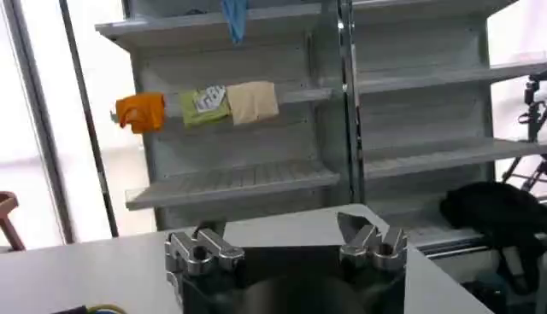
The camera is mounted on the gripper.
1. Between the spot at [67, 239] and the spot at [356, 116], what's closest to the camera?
the spot at [356, 116]
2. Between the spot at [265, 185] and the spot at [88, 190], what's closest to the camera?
the spot at [265, 185]
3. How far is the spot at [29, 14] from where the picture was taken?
about 1.60 metres
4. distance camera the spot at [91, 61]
about 1.62 metres
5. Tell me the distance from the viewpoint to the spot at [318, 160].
about 1.50 metres
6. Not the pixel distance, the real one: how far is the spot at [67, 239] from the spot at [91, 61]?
about 1.12 metres
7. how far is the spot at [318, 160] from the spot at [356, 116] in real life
about 0.47 metres
